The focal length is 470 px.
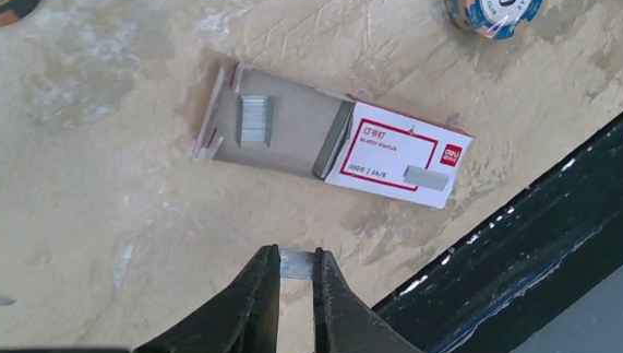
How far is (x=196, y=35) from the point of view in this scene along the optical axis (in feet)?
0.571

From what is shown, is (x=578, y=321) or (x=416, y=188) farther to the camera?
(x=578, y=321)

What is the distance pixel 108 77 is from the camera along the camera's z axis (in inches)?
6.70

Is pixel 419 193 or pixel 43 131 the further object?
pixel 419 193

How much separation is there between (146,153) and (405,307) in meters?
0.170

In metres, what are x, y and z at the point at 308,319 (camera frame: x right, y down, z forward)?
(-0.002, 0.078, 0.255)

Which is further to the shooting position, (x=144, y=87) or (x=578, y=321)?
(x=578, y=321)

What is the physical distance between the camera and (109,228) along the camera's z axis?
19.5cm

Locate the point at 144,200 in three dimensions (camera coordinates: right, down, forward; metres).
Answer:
(-0.069, 0.010, 0.195)

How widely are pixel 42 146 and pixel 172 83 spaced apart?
5.3cm

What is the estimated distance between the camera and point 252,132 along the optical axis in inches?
7.76

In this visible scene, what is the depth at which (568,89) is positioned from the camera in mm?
246

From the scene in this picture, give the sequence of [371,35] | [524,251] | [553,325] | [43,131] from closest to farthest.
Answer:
[43,131], [371,35], [524,251], [553,325]

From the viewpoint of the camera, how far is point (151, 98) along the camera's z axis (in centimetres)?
17.8

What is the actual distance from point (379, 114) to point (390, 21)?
0.039 metres

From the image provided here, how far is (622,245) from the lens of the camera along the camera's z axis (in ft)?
1.021

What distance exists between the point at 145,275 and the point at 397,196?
0.121 m

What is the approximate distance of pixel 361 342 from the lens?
0.077 meters

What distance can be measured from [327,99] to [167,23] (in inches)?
2.79

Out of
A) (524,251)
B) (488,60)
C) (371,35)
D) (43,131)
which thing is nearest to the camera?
(43,131)

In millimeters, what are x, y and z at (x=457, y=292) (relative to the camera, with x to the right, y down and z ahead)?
(89, 70, 281)

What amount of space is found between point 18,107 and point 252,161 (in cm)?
8.8

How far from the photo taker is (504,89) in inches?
9.14
